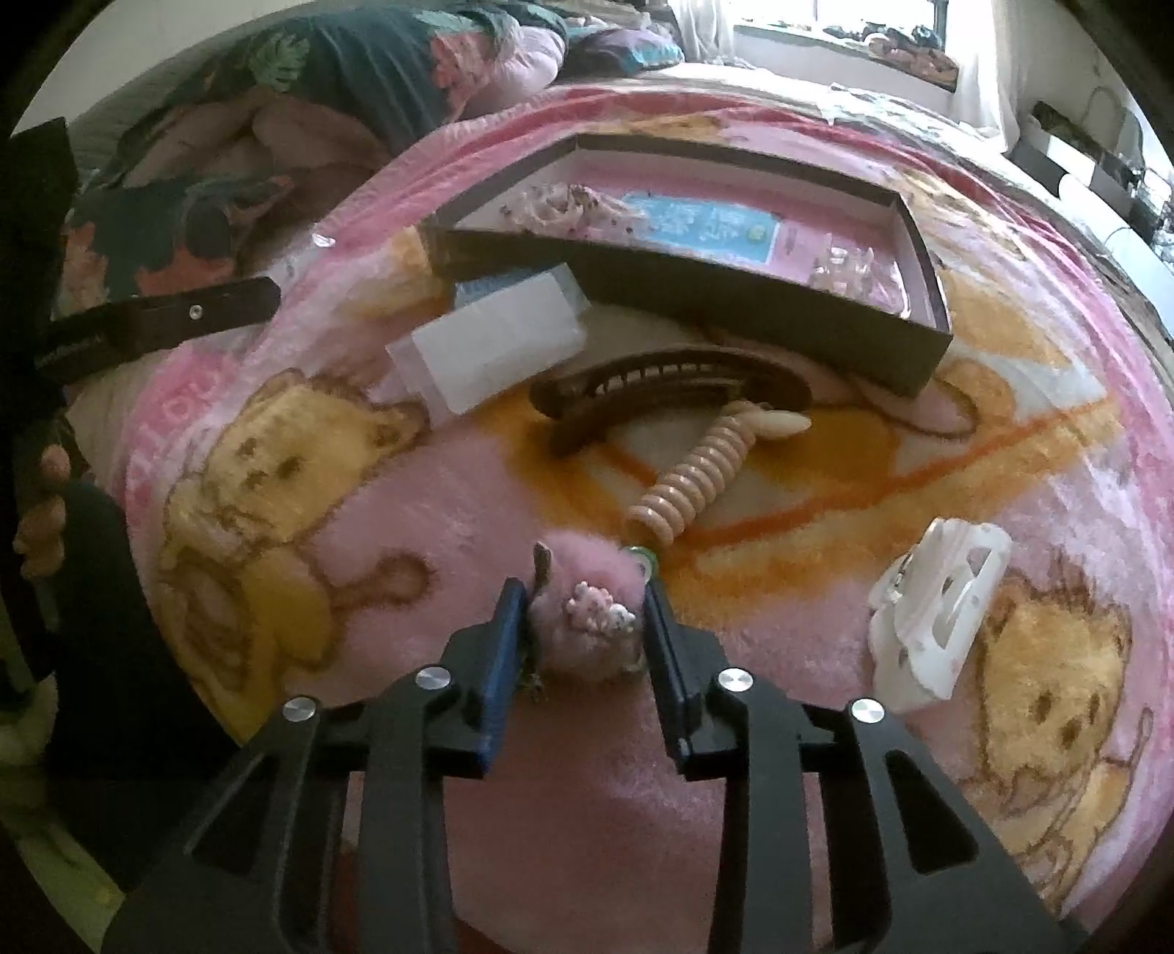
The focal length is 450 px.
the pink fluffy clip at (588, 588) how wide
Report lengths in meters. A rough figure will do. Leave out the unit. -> 0.03
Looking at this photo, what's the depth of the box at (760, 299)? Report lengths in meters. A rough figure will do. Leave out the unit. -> 0.18
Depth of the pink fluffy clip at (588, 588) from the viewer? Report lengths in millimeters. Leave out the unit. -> 109
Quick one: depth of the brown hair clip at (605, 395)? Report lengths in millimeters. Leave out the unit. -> 157
